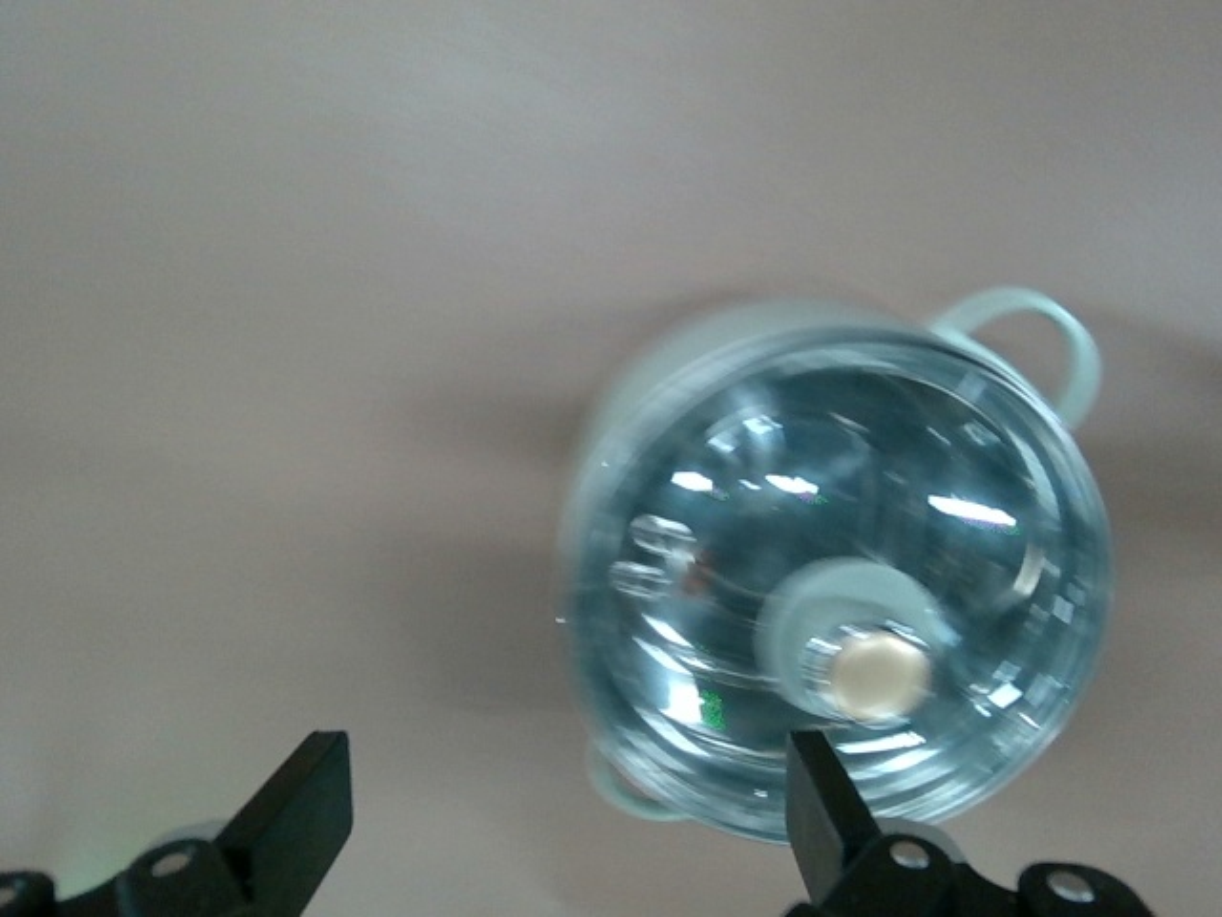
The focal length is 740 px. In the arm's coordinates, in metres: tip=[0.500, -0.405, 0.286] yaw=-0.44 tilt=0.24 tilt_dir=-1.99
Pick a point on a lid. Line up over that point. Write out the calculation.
Lid: at (875, 593)
Going straight down, the gripper lands at: (590, 488)
Error right in the image ≈ 0.110 m
Error up in the image ≈ -0.028 m
Image right, in the arm's axes = (cos(yaw), sin(yaw)) = (cos(-0.44), sin(-0.44)) = (0.905, -0.426)
Image up, in the arm's axes = (-sin(yaw), cos(yaw)) = (0.426, 0.905)
Move = error right · image right + error up · image up = 0.110 · (0.905, -0.426) + (-0.028) · (0.426, 0.905) = (0.088, -0.072) m
New position = tip + move = (0.500, -0.405) + (0.088, -0.072) = (0.588, -0.477) m
Length of the move = √(0.088² + (-0.072)²) = 0.114 m
Lined up before the move (within 0.02 m)? 0.114 ≥ 0.02, so no
